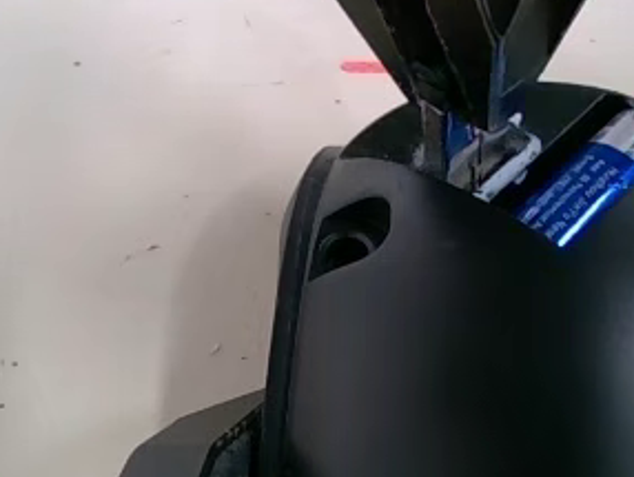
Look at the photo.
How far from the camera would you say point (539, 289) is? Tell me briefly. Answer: It's 8.4 cm away.
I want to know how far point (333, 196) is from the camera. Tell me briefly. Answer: Its depth is about 9.6 cm.
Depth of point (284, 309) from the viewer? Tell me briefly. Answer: The camera is 9.0 cm from point (284, 309).
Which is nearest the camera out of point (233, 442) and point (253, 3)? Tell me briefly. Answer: Going with point (233, 442).
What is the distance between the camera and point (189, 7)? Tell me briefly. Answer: Looks like 15.7 cm.
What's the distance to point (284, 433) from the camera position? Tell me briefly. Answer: Its depth is about 8.1 cm.
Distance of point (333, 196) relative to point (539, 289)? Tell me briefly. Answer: About 2.5 cm, straight-line.
